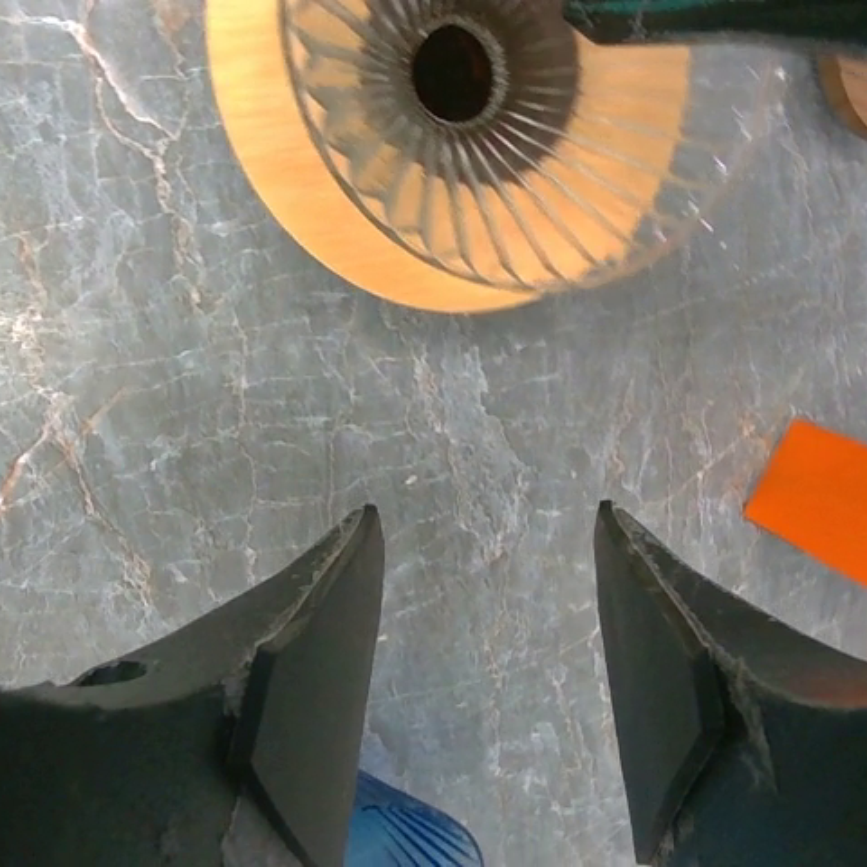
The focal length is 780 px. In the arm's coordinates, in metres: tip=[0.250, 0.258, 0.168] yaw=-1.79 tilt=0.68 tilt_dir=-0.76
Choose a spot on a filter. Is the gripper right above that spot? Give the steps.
Filter: pixel (486, 158)
Where the gripper would land: (328, 354)
Offset right in the image ≈ 0.028 m
Offset up in the image ≈ 0.068 m
Image right, in the arm's axes = (cos(yaw), sin(yaw)) = (cos(-1.79), sin(-1.79)) = (-0.217, -0.976)
Image up, in the arm's axes = (-sin(yaw), cos(yaw)) = (0.976, -0.217)
Move = offset right × image right + offset up × image up = 0.028 × (-0.217, -0.976) + 0.068 × (0.976, -0.217) = (0.060, -0.042) m
Goal = tip + move = (0.250, 0.258) + (0.060, -0.042) = (0.310, 0.216) m
Distance to move = √(0.060² + (-0.042)²) = 0.073 m
Lined up (within 0.02 m)? 0.073 ≥ 0.02, so no
